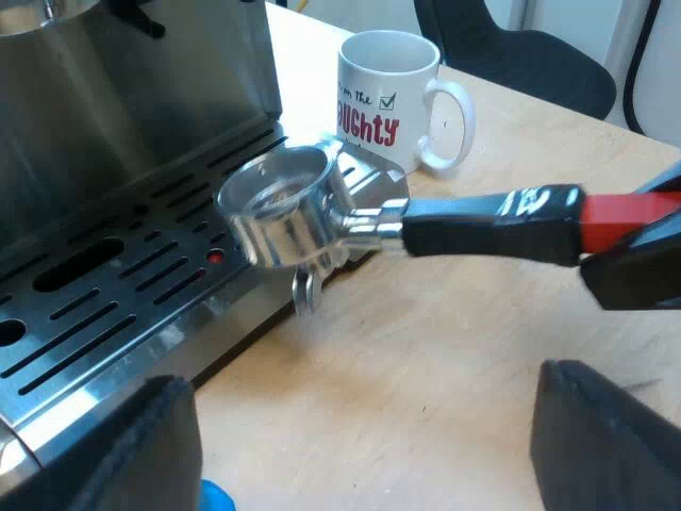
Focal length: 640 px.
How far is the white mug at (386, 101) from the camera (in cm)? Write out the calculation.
True size: about 10.7 cm
Edges: (337, 101), (470, 101)
Size in pixels = 470 - 337 = 133 px
Distance = focal length * true size / size in pixels = 640 * 10.7 / 133 = 51.5 cm
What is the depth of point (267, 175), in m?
0.354
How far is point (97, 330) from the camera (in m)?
0.338
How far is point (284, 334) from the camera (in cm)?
41.6
